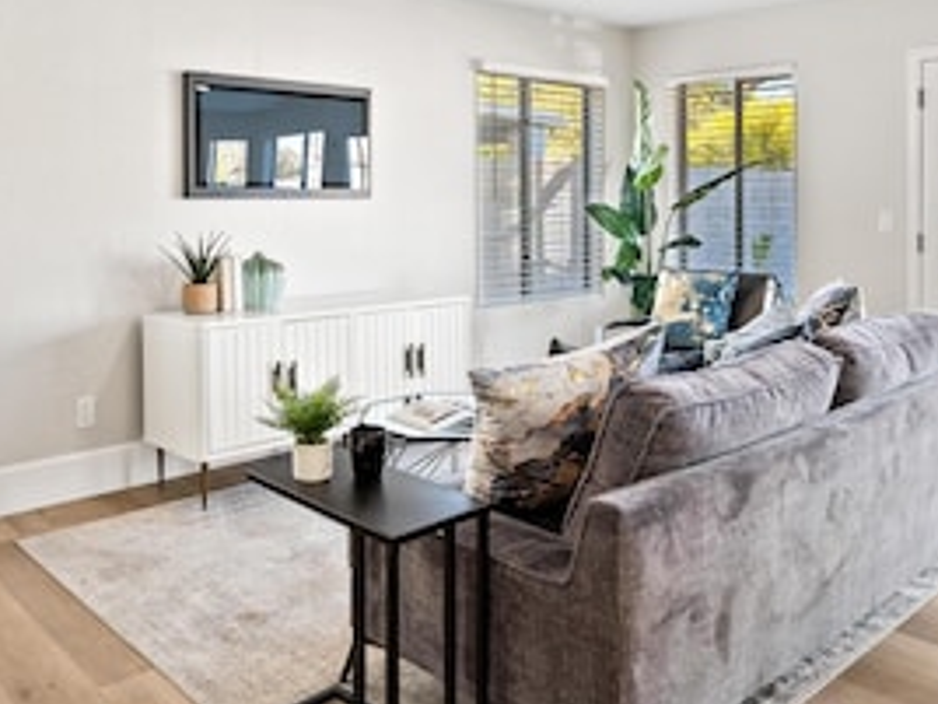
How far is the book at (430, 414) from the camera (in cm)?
322.9
